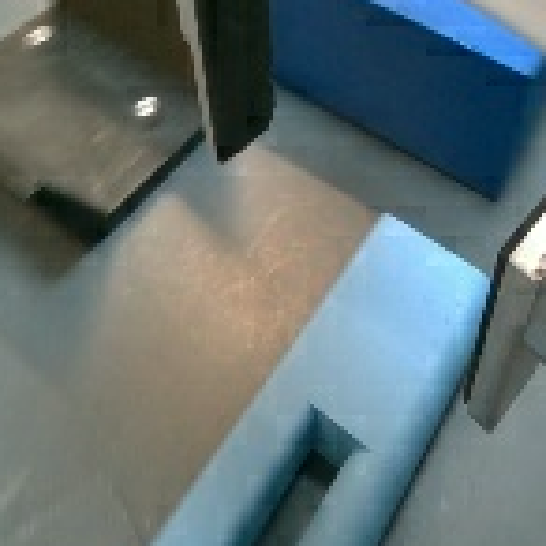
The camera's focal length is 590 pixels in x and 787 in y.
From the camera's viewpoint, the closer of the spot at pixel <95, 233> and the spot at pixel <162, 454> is the spot at pixel <162, 454>.
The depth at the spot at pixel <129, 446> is 0.203 m.
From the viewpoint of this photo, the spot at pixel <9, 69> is 0.312 m away.
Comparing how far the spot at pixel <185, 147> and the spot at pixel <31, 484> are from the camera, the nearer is the spot at pixel <31, 484>.
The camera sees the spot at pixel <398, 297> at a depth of 0.210 m.
